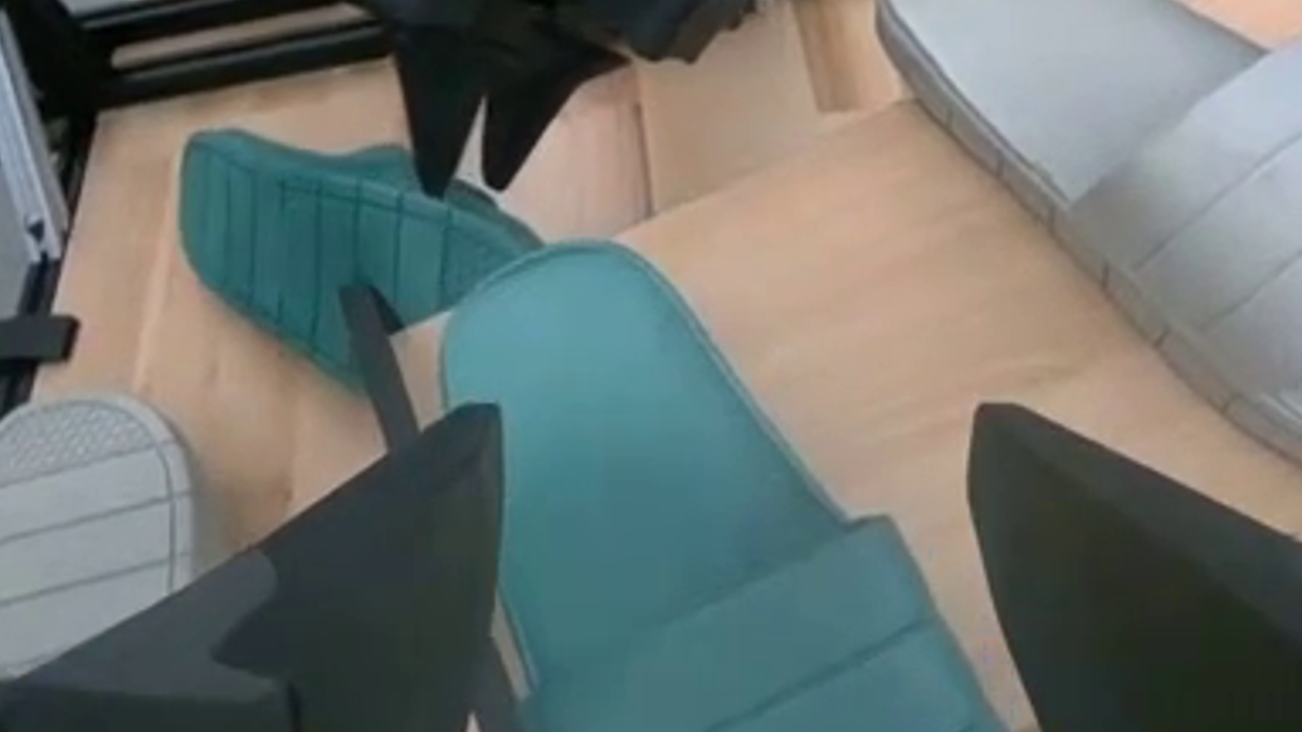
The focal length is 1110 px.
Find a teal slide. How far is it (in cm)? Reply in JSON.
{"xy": [761, 716], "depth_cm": 23.6}
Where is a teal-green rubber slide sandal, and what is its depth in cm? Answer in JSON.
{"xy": [306, 221], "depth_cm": 51.5}
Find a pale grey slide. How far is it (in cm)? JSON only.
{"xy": [1286, 198], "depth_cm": 28.9}
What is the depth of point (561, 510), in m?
0.298
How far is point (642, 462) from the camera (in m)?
0.303
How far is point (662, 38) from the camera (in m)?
0.378
